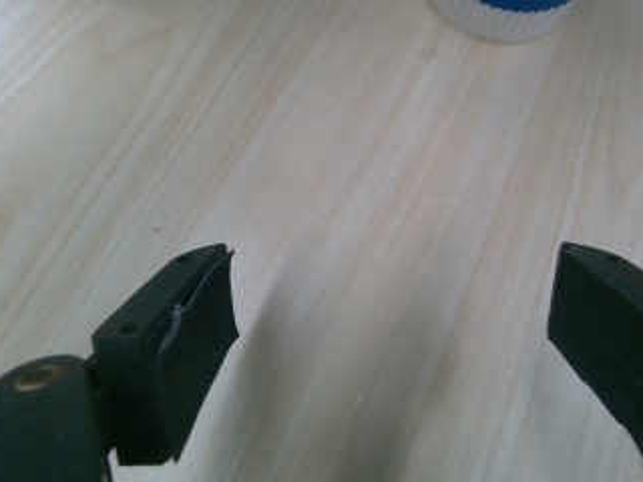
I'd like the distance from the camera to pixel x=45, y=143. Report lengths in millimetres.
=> Approx. 143 mm.
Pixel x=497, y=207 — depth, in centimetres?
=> Approx. 13.8 cm.
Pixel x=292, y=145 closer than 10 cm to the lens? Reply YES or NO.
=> NO.
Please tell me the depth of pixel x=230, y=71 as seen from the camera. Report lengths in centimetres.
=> Approx. 15.3 cm.
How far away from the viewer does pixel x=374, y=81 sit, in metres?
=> Approx. 0.153 m.
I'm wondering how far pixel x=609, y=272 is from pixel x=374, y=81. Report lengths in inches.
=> Approx. 4.3 in.
